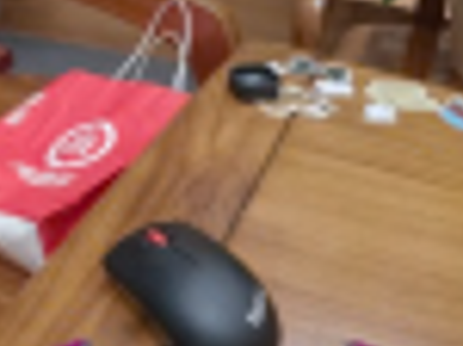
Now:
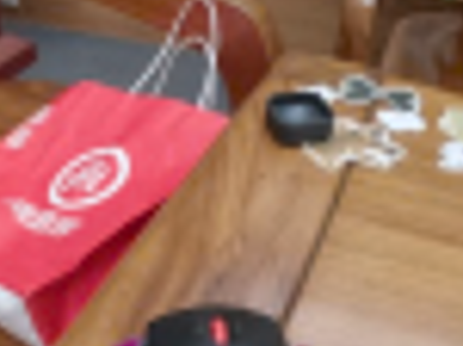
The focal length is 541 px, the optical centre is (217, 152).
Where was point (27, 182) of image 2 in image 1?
[28, 149]
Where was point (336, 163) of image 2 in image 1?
[282, 114]
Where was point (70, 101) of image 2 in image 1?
[62, 87]
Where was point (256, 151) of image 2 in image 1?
[221, 104]
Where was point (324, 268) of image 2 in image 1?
[271, 177]
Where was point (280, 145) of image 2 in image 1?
[240, 101]
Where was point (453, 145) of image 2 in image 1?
[376, 105]
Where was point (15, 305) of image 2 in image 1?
[27, 230]
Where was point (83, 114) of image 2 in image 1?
[74, 96]
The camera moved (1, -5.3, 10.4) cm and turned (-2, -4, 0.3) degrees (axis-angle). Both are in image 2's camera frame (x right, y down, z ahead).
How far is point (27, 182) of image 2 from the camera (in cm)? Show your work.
Match in image 1: (28, 149)
Lens distortion: too large to triangulate
Estimated depth ≈ 52.5 cm
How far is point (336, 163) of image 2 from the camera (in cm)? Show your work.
Match in image 1: (282, 114)
Lens distortion: small
With the camera's turn undone = (282, 114) rotated by (2, 4, -0.3) degrees = (321, 94)
Shift in y = 94 − 163 = -69 px
Pixels from centre = 94 − 152 = -58 px
Depth = (focal length × move down − pixels from centre × move ahead) / shift = (541 × (-5.3) − (-58) × 10.4) / (-69) = (-2867.3 − (-603.2)) / (-69) = -2264.1 / (-69) = 32.8 cm
